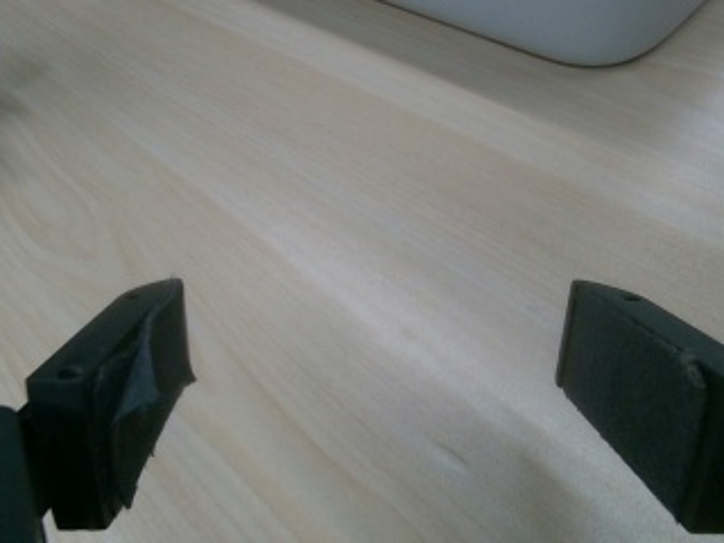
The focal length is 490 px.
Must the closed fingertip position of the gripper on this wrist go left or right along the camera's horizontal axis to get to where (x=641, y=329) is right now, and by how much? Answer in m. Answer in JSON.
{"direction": "right", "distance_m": 0.042}

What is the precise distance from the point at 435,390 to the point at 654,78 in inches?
5.71

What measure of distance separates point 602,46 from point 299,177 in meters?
0.121

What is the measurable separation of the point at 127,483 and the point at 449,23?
22.3cm

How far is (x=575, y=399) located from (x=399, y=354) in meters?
0.059

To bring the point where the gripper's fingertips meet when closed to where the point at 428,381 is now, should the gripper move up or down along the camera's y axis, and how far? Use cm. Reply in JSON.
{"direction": "down", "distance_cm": 2.5}

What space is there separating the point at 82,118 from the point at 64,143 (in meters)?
0.018

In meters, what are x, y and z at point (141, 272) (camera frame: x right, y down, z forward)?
(-0.083, 0.000, 0.178)

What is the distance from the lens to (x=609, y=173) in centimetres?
16.9

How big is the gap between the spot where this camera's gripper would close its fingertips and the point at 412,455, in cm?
4.7

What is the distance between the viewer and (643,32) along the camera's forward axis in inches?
7.12

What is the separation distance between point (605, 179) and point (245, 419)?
139 millimetres

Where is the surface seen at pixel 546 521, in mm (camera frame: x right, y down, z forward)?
(43, 59, 119)

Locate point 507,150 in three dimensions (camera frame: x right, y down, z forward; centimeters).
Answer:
(5.2, -4.4, 18.1)

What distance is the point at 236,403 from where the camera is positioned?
0.145m

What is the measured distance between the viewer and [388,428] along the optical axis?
0.444 feet

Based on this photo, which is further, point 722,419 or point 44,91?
point 44,91

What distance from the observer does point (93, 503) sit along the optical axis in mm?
65

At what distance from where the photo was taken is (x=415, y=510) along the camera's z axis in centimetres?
12.4

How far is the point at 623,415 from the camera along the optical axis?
3.26 inches

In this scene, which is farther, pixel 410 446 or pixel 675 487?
pixel 410 446

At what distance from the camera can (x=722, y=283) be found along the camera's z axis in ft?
0.471

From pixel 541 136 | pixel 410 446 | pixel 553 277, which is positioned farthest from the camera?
pixel 541 136

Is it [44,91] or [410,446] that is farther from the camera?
[44,91]

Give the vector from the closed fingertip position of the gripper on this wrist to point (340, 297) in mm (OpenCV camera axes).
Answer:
(-8, 2, 47)

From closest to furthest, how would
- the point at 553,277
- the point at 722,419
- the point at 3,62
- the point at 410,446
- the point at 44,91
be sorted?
1. the point at 722,419
2. the point at 410,446
3. the point at 553,277
4. the point at 44,91
5. the point at 3,62

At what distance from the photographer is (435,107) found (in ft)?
0.654
